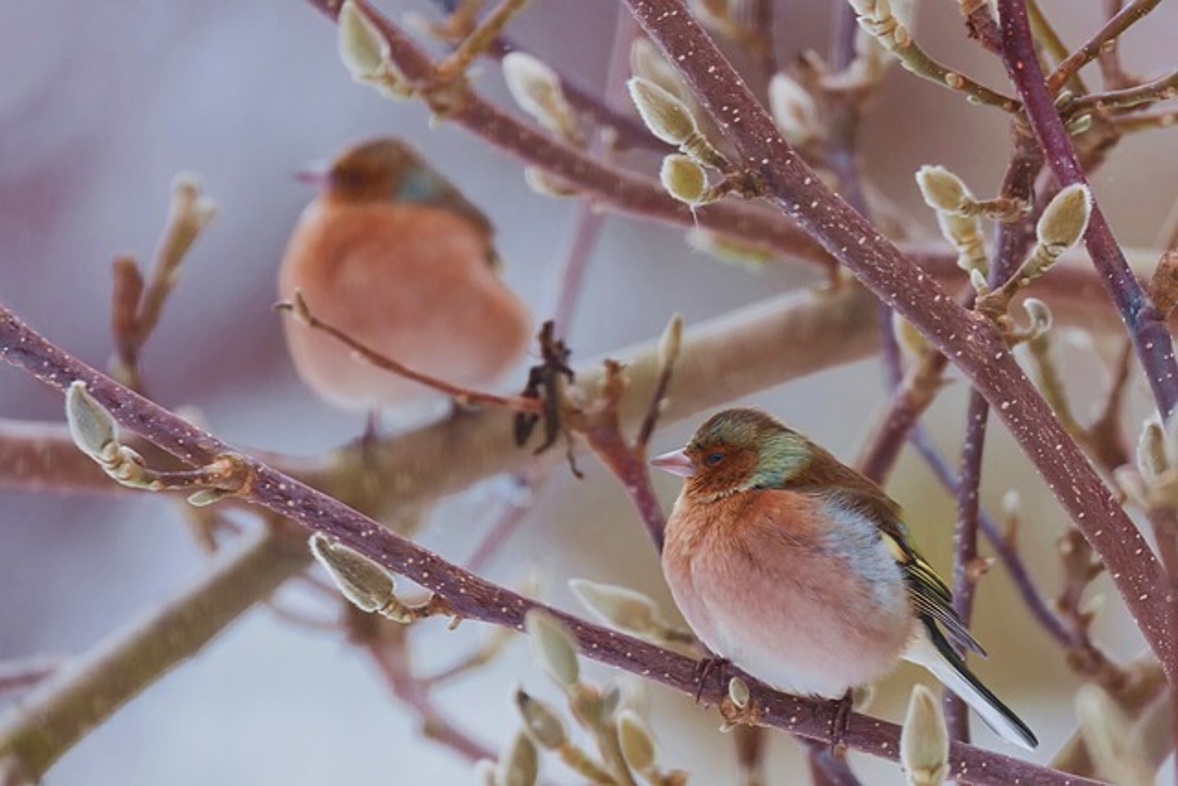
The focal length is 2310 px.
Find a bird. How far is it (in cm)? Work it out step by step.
Position in the image: (807, 567)
Opposite edges: (667, 453), (1031, 748)
Size in pixels = sqrt((1031 - 667)^2 + (748 - 453)^2) = 469 px
Physical size: about 13.0 cm
Distance = focal length * physical size / size in pixels = 2310 * 13.0 / 469 = 64.0 cm
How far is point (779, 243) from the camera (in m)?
0.764
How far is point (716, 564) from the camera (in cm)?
64.4
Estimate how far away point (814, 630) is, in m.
0.629
